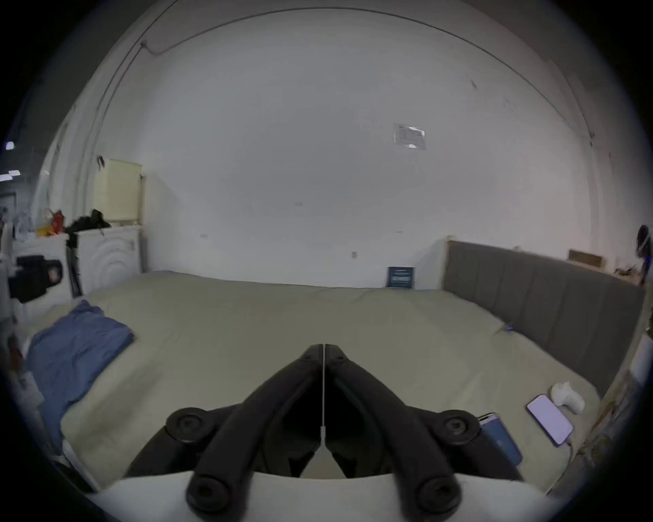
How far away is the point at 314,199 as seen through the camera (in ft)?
3.56

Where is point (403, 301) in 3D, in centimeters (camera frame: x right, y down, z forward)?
(36.4, 19.0, 86.0)

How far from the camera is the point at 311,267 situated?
1150 millimetres

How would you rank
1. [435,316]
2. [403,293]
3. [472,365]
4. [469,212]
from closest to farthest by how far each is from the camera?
1. [472,365]
2. [435,316]
3. [403,293]
4. [469,212]

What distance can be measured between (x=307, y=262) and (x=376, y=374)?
0.83m

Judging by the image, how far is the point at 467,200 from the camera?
42.15 inches

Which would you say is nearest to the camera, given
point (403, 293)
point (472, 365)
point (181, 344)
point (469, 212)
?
point (472, 365)

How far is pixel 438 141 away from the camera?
1003 millimetres

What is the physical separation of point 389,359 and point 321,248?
0.79 meters

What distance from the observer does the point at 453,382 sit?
327 millimetres

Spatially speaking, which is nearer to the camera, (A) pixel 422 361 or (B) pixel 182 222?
(A) pixel 422 361

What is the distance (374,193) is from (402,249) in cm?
38.7

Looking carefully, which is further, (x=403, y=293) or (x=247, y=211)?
(x=247, y=211)

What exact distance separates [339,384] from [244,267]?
1.20 m

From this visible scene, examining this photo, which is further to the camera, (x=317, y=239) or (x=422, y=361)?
(x=317, y=239)

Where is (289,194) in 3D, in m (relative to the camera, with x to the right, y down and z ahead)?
(-0.215, -0.391, 1.081)

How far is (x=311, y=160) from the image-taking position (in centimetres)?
104.5

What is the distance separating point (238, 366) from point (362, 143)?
123.6cm

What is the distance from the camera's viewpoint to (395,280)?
3.810 ft

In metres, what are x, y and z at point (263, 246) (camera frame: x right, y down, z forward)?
(-0.383, -0.088, 1.130)

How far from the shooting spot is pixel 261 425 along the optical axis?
1.70 inches

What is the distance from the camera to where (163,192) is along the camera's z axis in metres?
1.06

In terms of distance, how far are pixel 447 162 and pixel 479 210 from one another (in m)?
0.42
